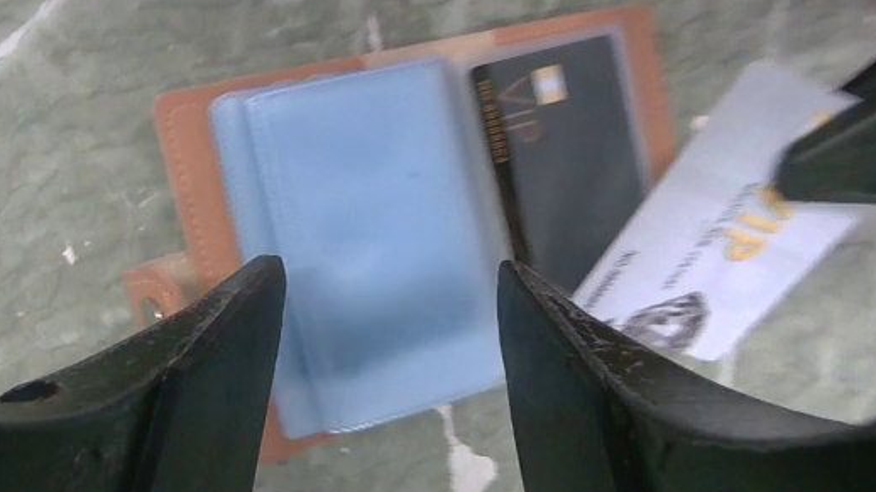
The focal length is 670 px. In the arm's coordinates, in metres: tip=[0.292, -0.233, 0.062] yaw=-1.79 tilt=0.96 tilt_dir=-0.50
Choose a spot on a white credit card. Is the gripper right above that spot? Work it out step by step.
White credit card: pixel (714, 247)
Going straight down, the gripper lands at: (358, 266)
Offset right in the picture ≈ 0.086 m
Offset up in the picture ≈ 0.005 m
Picture right, in the arm's axes = (cos(yaw), sin(yaw)) = (cos(-1.79), sin(-1.79)) = (-0.217, -0.976)
Picture up, in the arm's axes = (-sin(yaw), cos(yaw)) = (0.976, -0.217)
Move = offset right × picture right + offset up × picture up = 0.086 × (-0.217, -0.976) + 0.005 × (0.976, -0.217) = (-0.014, -0.085) m
Target = tip + move = (0.292, -0.233) + (-0.014, -0.085) = (0.278, -0.318) m
Distance to move = √((-0.014)² + (-0.085)²) = 0.086 m
Lined up (within 0.02 m)? 0.086 ≥ 0.02, so no
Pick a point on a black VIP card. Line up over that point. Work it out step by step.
Black VIP card: pixel (563, 146)
Going straight down, the gripper lands at: (358, 266)
Offset right in the picture ≈ 0.066 m
Offset up in the picture ≈ 0.035 m
Picture right, in the arm's axes = (cos(yaw), sin(yaw)) = (cos(-1.79), sin(-1.79)) = (-0.217, -0.976)
Picture up, in the arm's axes = (-sin(yaw), cos(yaw)) = (0.976, -0.217)
Move = offset right × picture right + offset up × picture up = 0.066 × (-0.217, -0.976) + 0.035 × (0.976, -0.217) = (0.020, -0.072) m
Target = tip + move = (0.292, -0.233) + (0.020, -0.072) = (0.312, -0.305) m
Distance to move = √(0.020² + (-0.072)²) = 0.075 m
Lined up to begin with (within 0.02 m)? 0.075 ≥ 0.02, so no
